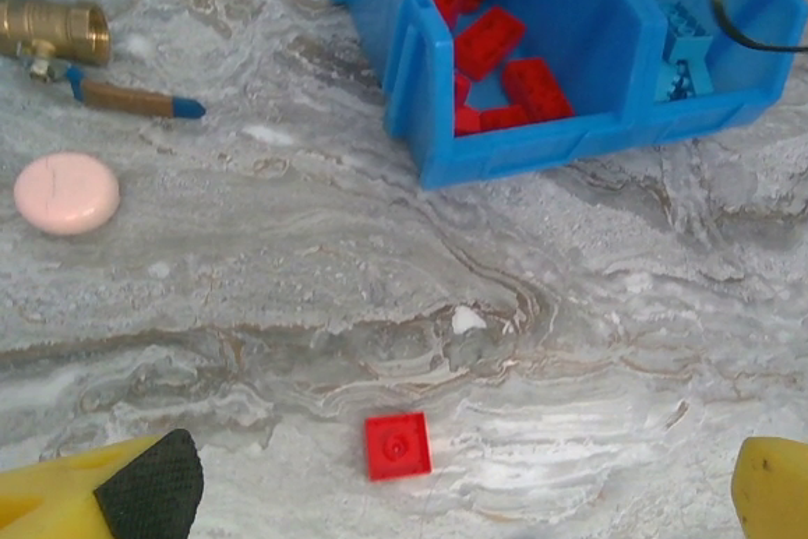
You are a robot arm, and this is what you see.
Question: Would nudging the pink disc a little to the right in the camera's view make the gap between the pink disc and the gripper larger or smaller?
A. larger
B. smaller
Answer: B

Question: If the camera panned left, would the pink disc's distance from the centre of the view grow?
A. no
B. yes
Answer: A

